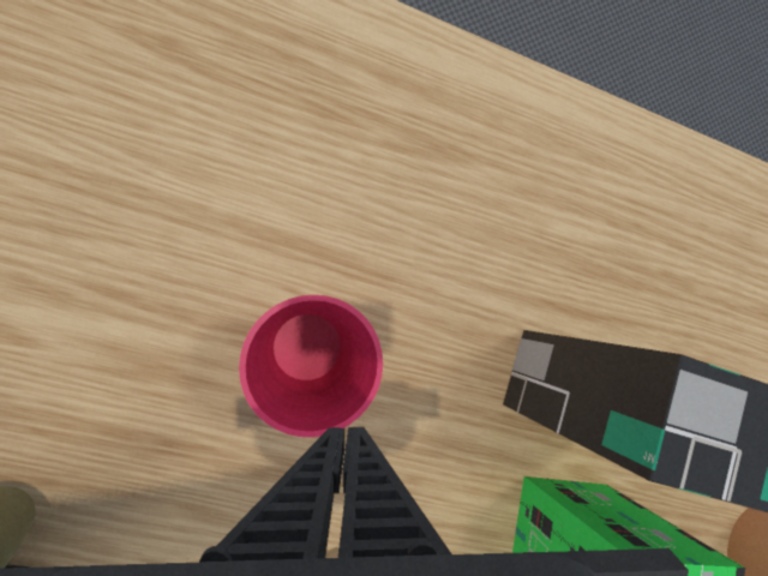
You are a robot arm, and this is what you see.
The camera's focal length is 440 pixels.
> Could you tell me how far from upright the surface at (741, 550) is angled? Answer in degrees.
3°
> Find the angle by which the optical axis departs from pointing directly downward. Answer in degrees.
12°
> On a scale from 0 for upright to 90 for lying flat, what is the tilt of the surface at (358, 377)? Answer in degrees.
8°
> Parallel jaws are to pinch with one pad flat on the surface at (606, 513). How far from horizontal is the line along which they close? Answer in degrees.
0°
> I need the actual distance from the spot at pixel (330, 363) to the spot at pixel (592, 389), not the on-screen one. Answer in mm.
161 millimeters
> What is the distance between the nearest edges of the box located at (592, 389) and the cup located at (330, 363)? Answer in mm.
116 millimeters
